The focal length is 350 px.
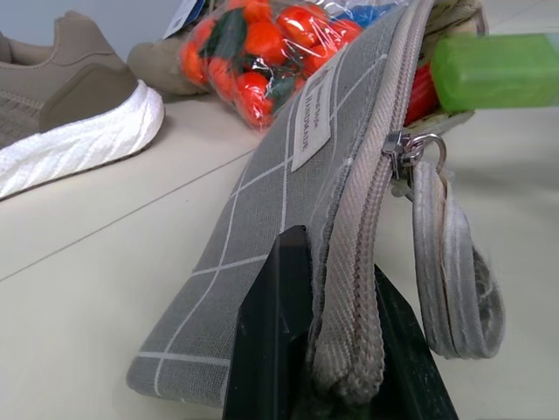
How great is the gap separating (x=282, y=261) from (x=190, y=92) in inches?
13.64

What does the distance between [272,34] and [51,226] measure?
22.0cm

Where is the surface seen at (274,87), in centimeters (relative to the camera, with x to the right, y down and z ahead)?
(-0.4, -9.9, 27.7)

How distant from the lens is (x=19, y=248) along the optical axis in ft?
0.691

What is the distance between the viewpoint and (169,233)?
0.200m

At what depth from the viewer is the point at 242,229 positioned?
5.56 inches

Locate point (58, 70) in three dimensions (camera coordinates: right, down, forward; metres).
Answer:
(-0.164, -0.104, 0.253)

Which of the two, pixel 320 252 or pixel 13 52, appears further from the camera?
pixel 13 52

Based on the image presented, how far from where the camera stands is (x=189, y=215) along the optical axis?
0.694 feet

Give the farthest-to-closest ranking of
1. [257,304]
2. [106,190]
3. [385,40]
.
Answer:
[106,190] > [385,40] > [257,304]

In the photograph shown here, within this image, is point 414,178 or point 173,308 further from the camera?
point 173,308

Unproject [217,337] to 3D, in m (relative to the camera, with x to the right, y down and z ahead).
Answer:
(-0.019, 0.038, 0.104)

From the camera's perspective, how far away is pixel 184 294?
14.8 cm

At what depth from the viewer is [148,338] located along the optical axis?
0.136 meters

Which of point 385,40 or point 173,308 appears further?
point 173,308

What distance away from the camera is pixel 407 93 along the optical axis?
8.8 centimetres

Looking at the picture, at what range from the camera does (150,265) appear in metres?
0.178

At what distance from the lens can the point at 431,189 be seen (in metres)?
0.067

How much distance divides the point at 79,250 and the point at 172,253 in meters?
0.062

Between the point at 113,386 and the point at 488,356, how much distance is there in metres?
0.118

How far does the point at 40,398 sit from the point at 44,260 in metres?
0.096

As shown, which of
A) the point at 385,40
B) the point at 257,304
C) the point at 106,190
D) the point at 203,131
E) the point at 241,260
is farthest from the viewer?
the point at 203,131

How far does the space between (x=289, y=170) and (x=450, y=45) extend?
71 millimetres
